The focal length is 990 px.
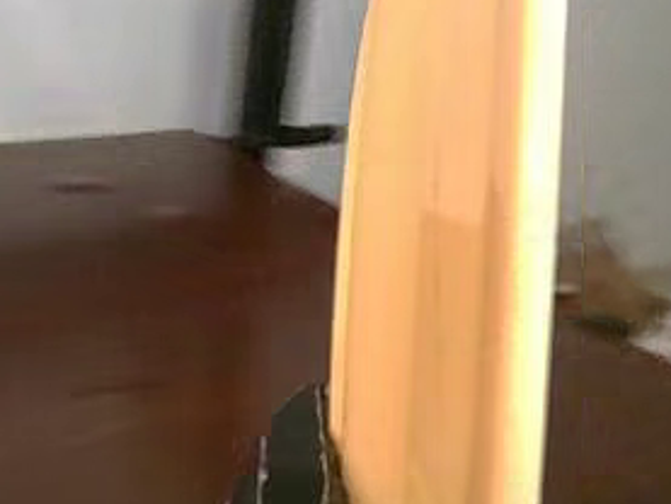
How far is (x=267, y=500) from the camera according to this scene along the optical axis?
3.28 inches

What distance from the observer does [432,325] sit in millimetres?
71

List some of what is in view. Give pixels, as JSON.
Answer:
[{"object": "plate", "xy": [466, 255]}]

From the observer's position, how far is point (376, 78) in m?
0.103

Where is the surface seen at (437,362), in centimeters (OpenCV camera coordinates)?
(0.7, 0.8, 7.0)

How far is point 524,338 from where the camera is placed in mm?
59

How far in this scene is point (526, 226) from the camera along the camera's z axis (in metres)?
0.059

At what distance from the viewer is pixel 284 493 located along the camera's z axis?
0.084 meters

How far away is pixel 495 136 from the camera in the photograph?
0.061 m

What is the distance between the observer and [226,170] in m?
0.801

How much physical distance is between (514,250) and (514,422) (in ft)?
0.034

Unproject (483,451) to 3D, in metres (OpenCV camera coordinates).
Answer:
(0.009, 0.012, 0.060)
